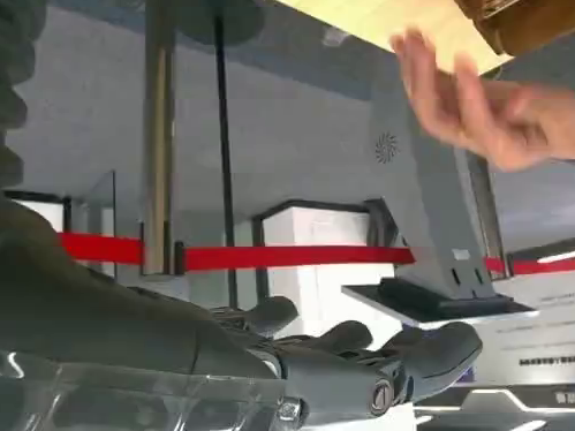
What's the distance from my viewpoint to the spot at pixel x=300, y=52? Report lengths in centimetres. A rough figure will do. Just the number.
185

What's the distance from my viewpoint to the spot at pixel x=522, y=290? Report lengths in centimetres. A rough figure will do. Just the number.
732

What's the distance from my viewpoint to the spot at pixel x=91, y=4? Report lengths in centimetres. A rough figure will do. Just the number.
154

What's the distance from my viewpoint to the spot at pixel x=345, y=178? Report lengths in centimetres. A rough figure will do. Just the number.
318

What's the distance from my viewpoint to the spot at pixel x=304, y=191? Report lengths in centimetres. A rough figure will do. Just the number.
337

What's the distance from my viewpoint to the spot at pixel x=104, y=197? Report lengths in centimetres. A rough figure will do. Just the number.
302

